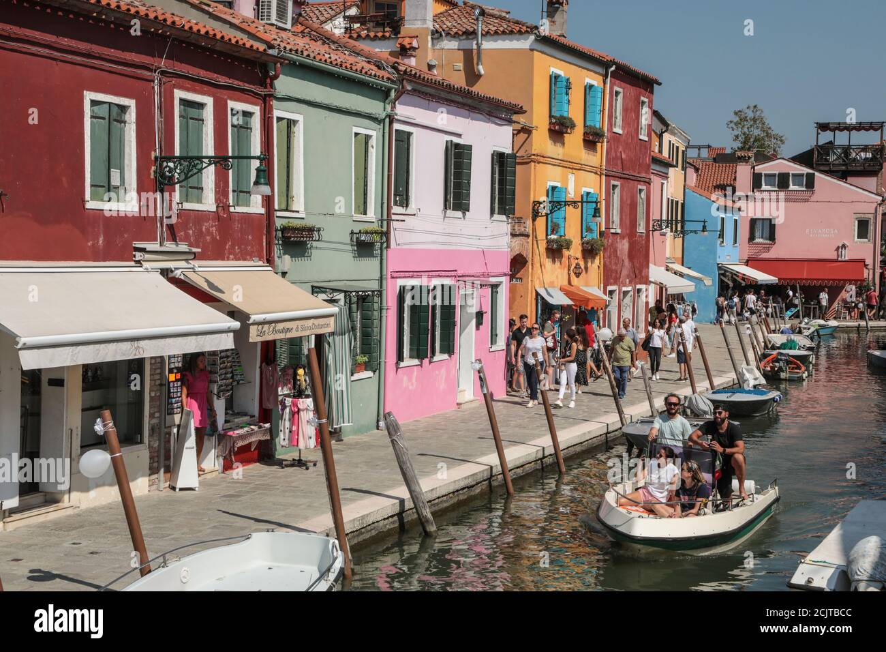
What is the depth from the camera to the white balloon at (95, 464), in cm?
1024.2
